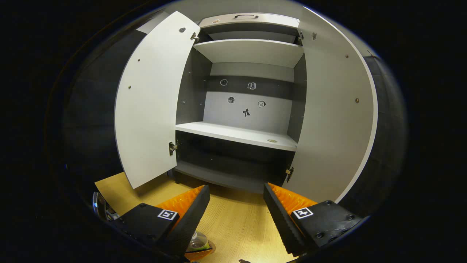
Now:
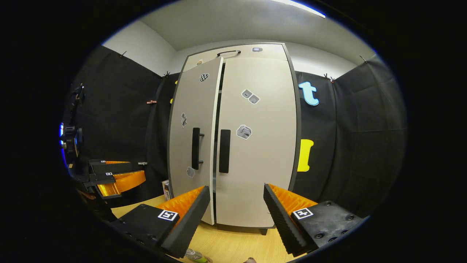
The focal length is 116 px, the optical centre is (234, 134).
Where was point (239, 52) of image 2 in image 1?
[257, 16]
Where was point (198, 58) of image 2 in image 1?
[214, 19]
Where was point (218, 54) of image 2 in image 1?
[235, 16]
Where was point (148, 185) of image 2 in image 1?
hidden
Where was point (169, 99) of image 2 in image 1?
hidden
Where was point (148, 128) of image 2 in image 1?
hidden
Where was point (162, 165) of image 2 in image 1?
hidden
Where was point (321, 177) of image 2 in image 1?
hidden
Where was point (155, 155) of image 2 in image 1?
hidden
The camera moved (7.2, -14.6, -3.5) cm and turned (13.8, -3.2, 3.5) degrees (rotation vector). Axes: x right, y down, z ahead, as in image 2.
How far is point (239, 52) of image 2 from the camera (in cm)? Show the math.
In image 1: (257, 16)
Lens distortion: too large to triangulate
Estimated depth ≈ 42.6 cm
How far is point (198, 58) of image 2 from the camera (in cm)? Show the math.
In image 1: (214, 19)
Lens distortion: too large to triangulate
Estimated depth ≈ 48.7 cm
